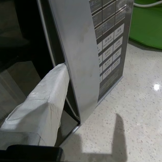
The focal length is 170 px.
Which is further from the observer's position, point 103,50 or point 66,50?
point 103,50

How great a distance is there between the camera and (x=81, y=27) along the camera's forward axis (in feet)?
0.423

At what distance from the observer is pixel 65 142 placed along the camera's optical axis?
27.4 centimetres

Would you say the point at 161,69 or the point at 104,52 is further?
the point at 161,69

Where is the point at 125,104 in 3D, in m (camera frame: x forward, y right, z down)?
(0.302, 0.083, 0.043)

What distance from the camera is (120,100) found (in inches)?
12.14

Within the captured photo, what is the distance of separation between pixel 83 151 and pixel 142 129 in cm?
10.2

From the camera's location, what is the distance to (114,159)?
0.821 ft

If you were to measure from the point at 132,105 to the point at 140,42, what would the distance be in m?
0.163

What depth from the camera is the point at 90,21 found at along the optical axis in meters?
0.133

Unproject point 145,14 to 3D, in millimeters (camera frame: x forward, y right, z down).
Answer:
(453, 185, -194)

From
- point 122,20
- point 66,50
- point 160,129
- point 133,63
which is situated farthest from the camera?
point 133,63

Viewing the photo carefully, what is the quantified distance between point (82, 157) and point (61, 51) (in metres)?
0.192

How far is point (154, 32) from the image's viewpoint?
1.314 feet

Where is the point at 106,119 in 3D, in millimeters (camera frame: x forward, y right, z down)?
(290, 45, 67)

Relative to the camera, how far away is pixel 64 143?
27.5 centimetres

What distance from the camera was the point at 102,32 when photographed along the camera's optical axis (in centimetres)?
17.0

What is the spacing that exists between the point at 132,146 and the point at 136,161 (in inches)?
0.92

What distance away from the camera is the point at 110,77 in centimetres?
25.6

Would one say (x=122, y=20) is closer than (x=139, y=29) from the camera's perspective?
Yes

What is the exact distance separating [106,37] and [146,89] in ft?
0.589

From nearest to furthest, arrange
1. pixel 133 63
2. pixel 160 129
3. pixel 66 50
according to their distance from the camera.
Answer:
pixel 66 50, pixel 160 129, pixel 133 63

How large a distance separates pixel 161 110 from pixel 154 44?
0.524 feet
